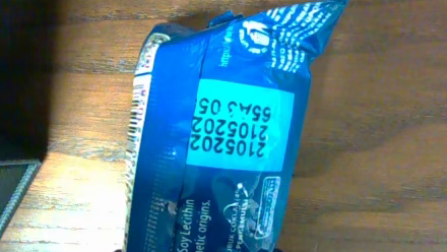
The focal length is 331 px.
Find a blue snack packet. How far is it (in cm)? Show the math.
Pixel: (218, 167)
Edge pixels: (129, 137), (291, 182)
Span in the image = √((291 − 129)² + (182 − 137)²) = 168 px
True span ≈ 3.6 cm
Depth = focal length × true span ÷ span in the image = 331 × 3.6 ÷ 168 = 7.1 cm
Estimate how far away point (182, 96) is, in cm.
6.5
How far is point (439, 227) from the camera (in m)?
0.103
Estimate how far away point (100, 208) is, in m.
0.114
